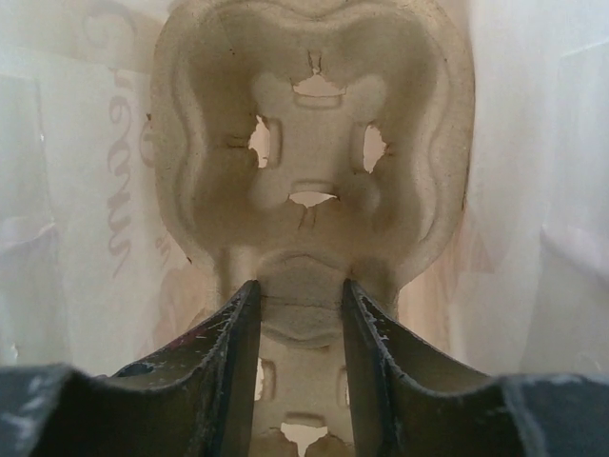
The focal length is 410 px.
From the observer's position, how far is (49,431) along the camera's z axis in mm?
33

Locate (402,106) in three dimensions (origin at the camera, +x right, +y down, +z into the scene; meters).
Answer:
(0.033, -0.041, 0.137)

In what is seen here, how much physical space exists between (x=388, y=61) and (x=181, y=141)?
0.071 meters

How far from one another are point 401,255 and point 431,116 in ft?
0.152

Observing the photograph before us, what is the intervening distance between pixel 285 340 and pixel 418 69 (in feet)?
0.332

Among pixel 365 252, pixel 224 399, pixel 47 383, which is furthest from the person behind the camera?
pixel 365 252

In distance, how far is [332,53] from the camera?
13.2 centimetres

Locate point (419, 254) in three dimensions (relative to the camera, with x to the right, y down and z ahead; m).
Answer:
(0.038, 0.009, 0.137)

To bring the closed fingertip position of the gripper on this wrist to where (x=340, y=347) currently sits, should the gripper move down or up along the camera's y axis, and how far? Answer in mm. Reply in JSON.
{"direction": "down", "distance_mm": 23}

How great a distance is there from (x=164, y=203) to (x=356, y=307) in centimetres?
7.1

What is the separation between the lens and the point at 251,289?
5.10 inches

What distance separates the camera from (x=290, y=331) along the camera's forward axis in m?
0.147

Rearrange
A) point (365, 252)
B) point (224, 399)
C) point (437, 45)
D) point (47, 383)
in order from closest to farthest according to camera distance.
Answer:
point (47, 383)
point (224, 399)
point (437, 45)
point (365, 252)

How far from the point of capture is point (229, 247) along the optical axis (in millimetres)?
144

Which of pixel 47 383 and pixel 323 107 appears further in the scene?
pixel 323 107

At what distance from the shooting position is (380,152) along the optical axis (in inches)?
5.88

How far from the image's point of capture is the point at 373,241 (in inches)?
5.72

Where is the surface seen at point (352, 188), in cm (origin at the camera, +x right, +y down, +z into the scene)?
(1.8, -1.5, 15.2)

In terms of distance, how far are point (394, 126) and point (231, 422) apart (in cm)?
10.5

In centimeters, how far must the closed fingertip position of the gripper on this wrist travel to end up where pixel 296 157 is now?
4.7

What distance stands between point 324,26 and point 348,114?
0.033 m

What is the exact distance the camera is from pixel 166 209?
13.6 cm

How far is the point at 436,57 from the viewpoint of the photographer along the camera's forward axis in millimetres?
123

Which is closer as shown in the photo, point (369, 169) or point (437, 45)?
point (437, 45)

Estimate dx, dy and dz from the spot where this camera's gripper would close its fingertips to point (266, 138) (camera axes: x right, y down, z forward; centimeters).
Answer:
(-1.3, -5.5, 0.4)

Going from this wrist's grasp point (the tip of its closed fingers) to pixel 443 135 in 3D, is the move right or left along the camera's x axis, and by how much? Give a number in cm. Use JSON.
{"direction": "right", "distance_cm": 4.5}

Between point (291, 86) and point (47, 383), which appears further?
point (291, 86)
